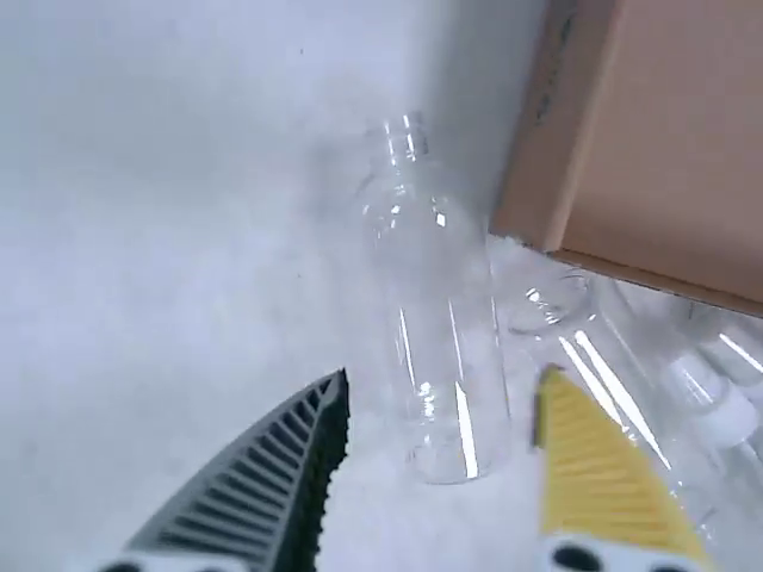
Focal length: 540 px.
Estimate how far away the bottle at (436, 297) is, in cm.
20.2
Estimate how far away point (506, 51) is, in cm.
17.9
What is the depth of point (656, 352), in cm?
20.3
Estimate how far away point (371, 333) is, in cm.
19.5
